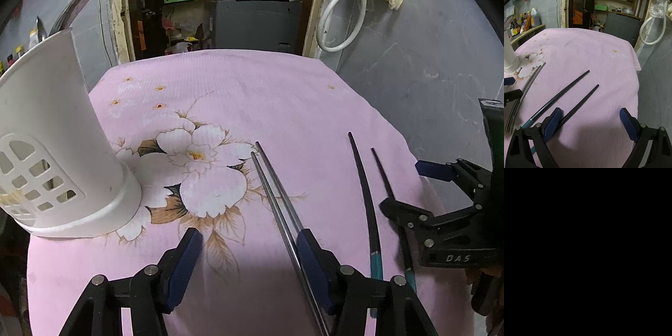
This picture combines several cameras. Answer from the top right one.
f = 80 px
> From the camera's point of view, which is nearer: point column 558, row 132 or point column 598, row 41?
Point column 558, row 132.
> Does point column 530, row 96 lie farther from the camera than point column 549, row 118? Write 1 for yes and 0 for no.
1
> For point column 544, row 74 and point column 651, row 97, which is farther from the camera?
Point column 651, row 97.
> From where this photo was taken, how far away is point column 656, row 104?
333 mm.
